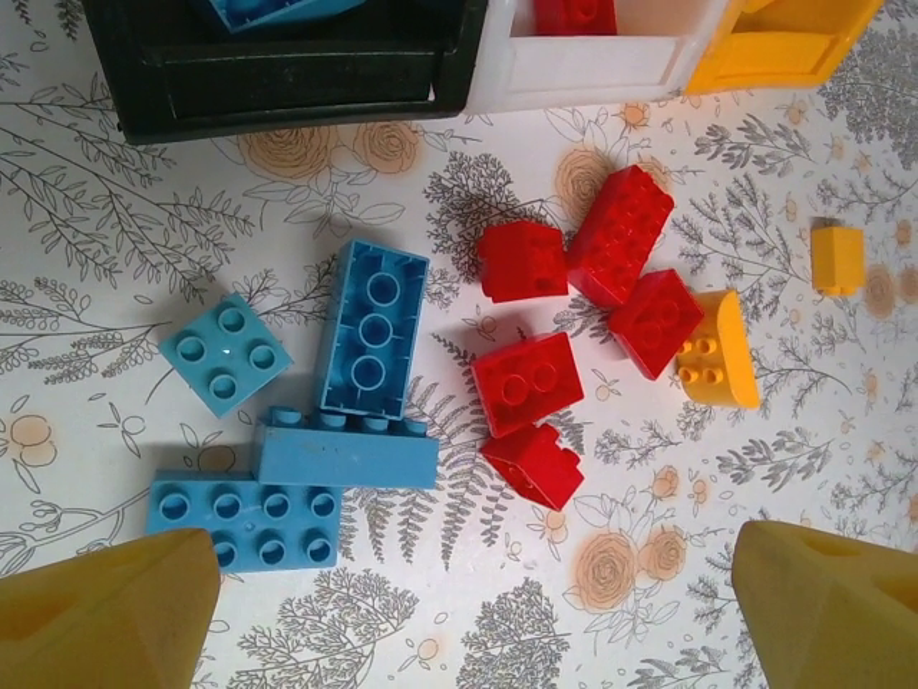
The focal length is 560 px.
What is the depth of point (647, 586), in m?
0.295
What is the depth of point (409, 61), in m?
0.196
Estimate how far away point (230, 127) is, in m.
0.183
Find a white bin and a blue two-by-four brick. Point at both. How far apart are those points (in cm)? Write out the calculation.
White bin: pixel (524, 71), depth ≈ 22.0 cm
Blue two-by-four brick: pixel (377, 293), depth ≈ 21.6 cm
Difference across the image ≈ 10.6 cm
Depth difference = 22.0 − 21.6 = 0.4 cm
Distance = √(difference across the image² + depth difference²) = √(10.6² + 0.4²) = 10.6 cm
